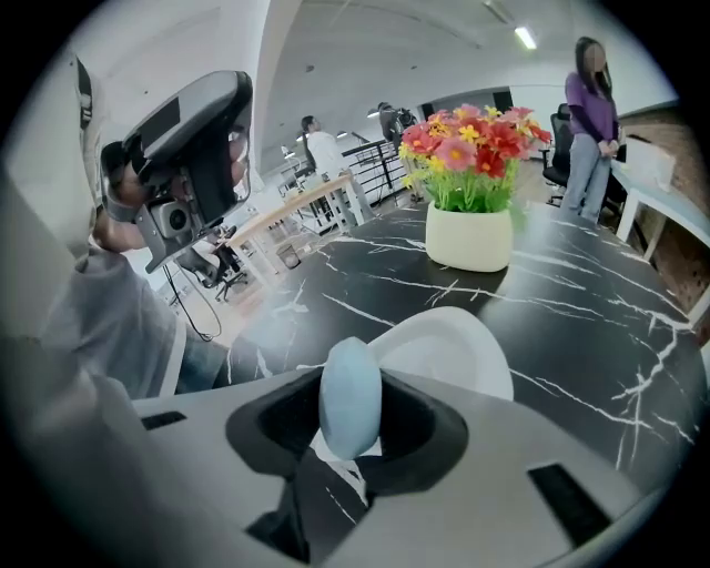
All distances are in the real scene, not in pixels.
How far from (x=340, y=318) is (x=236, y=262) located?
2960 millimetres

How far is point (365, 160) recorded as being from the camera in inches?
97.04

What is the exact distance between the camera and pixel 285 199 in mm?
1443

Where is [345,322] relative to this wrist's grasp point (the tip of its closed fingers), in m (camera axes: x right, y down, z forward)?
(-0.003, -0.006, 0.116)

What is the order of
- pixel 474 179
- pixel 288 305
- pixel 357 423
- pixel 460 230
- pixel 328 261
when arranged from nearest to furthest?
1. pixel 357 423
2. pixel 474 179
3. pixel 460 230
4. pixel 288 305
5. pixel 328 261

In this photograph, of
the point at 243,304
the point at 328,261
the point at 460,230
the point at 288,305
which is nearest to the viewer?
the point at 460,230

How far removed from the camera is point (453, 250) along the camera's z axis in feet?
0.651

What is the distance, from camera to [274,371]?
203 mm

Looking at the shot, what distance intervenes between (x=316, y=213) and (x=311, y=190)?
146.0cm

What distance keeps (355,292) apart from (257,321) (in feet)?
0.660

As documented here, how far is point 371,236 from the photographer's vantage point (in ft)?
1.216

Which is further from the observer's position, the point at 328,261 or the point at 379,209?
the point at 379,209

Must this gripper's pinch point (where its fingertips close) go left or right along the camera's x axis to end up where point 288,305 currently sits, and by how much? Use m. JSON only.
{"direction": "left", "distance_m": 0.110}

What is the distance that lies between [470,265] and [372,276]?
0.146 meters

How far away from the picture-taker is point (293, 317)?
10.52 inches

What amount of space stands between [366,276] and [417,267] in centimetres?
8.3

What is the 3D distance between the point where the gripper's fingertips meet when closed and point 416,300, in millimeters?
136

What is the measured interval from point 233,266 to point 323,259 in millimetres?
2744

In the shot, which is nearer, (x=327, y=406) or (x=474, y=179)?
(x=327, y=406)

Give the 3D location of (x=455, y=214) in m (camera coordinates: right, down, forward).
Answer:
(0.121, -0.086, 0.170)

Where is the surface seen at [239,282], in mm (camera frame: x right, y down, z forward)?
(-1913, -89, 2505)

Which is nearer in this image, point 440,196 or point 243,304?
point 440,196

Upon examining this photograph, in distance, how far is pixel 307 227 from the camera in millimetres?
2969

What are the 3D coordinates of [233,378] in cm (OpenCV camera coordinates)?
(-19.1, 14.6, 21.5)

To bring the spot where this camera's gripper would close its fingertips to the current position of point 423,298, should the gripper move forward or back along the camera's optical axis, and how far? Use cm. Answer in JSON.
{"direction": "forward", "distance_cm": 9.5}

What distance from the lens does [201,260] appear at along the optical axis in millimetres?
1897

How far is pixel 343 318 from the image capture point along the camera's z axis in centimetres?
22.8
